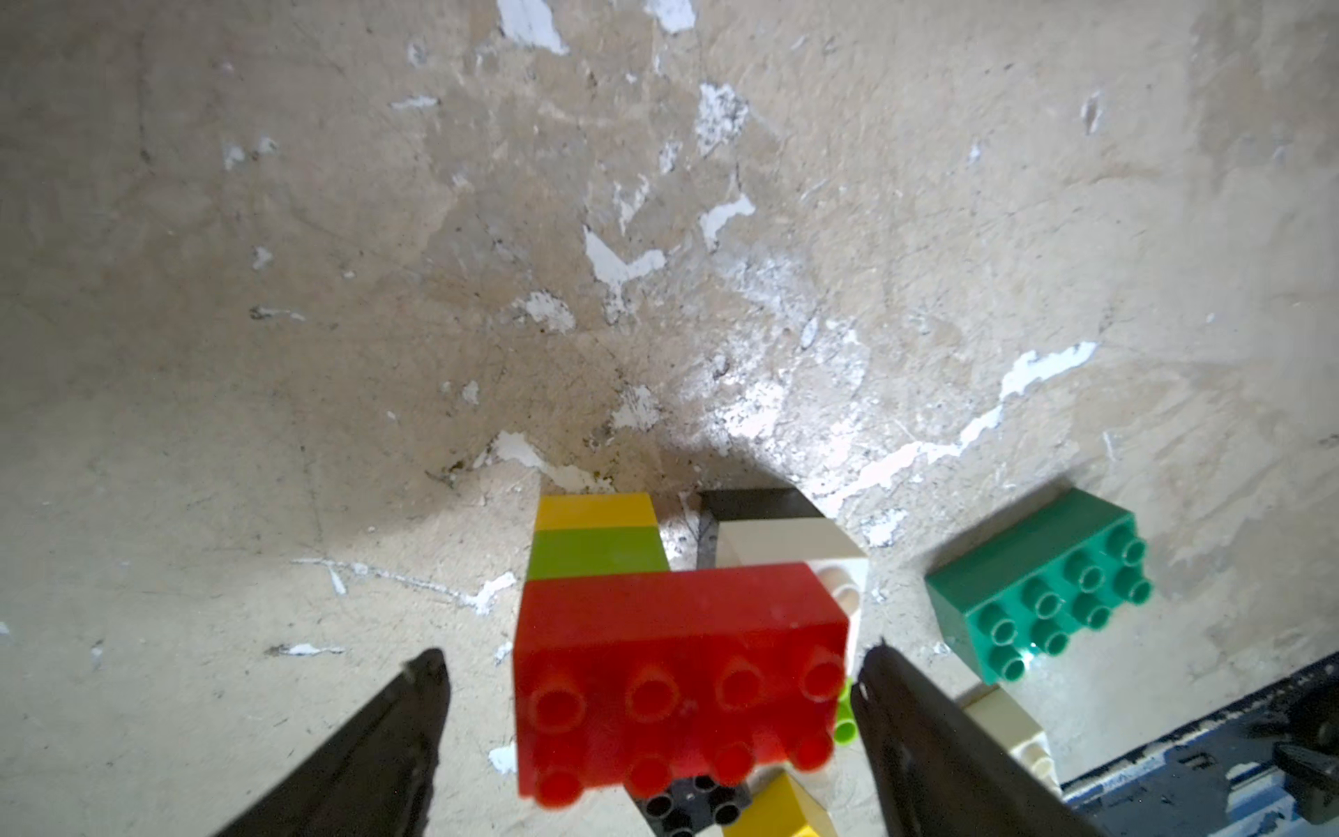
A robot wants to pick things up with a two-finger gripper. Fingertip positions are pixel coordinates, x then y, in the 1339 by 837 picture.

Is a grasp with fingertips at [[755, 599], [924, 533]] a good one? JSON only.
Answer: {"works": false, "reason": "finger_hits_object"}

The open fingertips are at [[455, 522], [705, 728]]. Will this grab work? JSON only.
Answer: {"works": true}

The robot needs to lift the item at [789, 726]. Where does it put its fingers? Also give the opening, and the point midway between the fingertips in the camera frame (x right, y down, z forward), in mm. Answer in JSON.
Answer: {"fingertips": [[505, 625], [868, 610]], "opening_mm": 90, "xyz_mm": [8, 47, 113]}

